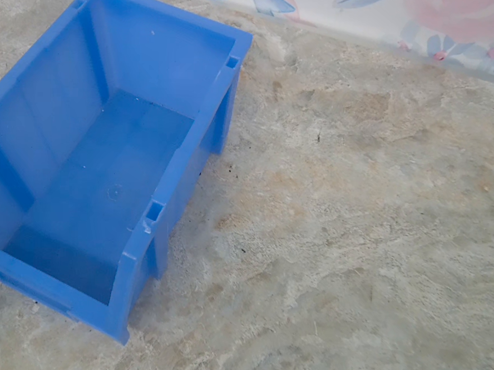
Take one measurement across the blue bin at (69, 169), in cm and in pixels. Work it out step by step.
True size ~ 24.6 cm
Opposite edges: (11, 286), (154, 0)
Apparent size = sqrt((154 - 11)**2 + (286 - 0)**2) = 320 px
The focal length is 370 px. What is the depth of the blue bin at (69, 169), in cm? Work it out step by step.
Depth = focal length * true size / apparent size = 370 * 24.6 / 320 = 28.4 cm
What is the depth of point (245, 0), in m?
0.525
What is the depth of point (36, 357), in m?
0.297
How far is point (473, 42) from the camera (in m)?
0.472
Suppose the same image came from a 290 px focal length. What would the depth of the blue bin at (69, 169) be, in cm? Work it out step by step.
Depth = focal length * true size / apparent size = 290 * 24.6 / 320 = 22.3 cm
